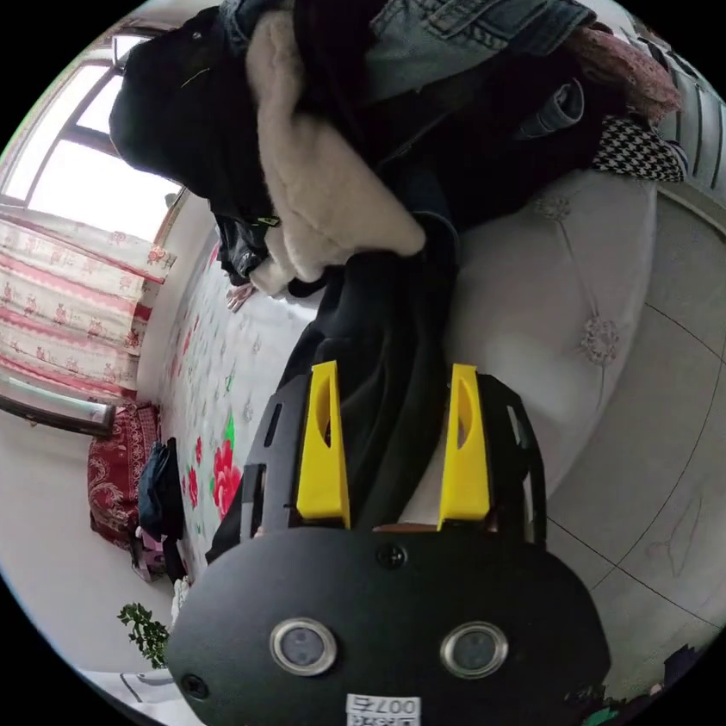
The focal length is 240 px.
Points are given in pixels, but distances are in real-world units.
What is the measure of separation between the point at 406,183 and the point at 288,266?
17.5 cm

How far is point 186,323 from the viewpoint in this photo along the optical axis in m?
1.392

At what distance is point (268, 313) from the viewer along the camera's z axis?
0.457 metres

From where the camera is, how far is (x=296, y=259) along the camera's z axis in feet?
0.705

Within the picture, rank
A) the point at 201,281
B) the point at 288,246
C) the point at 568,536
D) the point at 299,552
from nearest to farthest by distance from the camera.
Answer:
the point at 299,552 < the point at 568,536 < the point at 288,246 < the point at 201,281

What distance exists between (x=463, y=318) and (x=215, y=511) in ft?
2.243

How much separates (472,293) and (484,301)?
15 millimetres

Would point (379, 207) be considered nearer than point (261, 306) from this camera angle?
Yes

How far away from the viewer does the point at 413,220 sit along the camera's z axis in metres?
0.175

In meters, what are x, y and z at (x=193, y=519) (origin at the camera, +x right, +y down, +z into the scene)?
(-0.634, 0.564, 0.652)

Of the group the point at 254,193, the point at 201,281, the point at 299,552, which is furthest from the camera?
the point at 201,281

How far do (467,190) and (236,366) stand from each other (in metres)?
0.534

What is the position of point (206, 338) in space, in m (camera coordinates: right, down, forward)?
(-0.603, -0.097, 0.824)

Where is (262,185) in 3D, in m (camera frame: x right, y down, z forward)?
(-0.078, -0.133, 0.147)

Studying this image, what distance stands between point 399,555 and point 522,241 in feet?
0.769

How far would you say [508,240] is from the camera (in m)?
0.178

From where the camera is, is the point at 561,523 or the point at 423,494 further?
the point at 423,494

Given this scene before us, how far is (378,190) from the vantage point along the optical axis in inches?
5.82

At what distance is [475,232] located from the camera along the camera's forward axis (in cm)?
20.1

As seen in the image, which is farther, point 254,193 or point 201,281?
point 201,281

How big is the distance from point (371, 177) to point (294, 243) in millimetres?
82

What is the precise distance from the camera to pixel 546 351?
145 mm

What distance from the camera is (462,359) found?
0.619 ft
